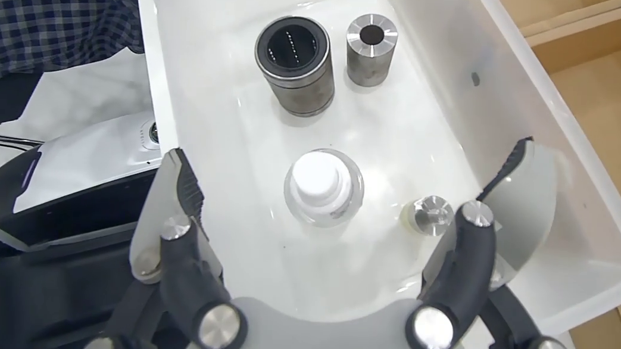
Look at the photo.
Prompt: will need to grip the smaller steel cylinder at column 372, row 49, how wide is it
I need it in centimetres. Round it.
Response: Somewhere near 4cm.

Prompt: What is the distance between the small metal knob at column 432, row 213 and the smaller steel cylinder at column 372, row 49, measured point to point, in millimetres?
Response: That's roughly 121mm.

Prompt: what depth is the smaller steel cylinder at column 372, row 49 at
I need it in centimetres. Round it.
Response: 21cm, roughly.

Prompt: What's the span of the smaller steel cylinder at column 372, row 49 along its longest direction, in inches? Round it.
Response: Around 2in long.

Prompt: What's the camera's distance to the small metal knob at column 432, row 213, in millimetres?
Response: Its depth is about 174mm.

